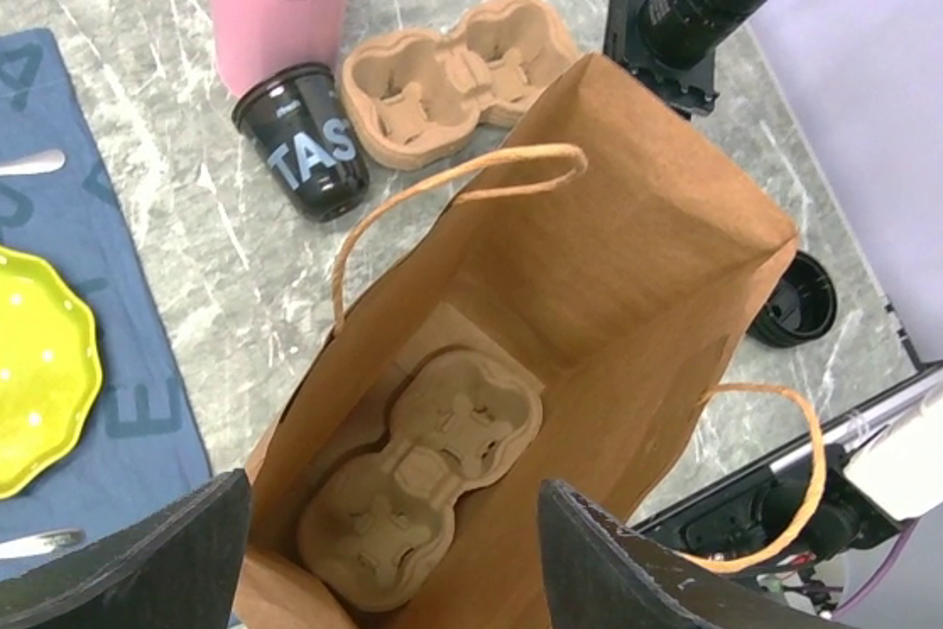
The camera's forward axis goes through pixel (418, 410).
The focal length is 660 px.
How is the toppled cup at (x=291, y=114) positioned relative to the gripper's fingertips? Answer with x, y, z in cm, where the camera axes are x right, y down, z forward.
(-9.0, -24.1, 34.7)
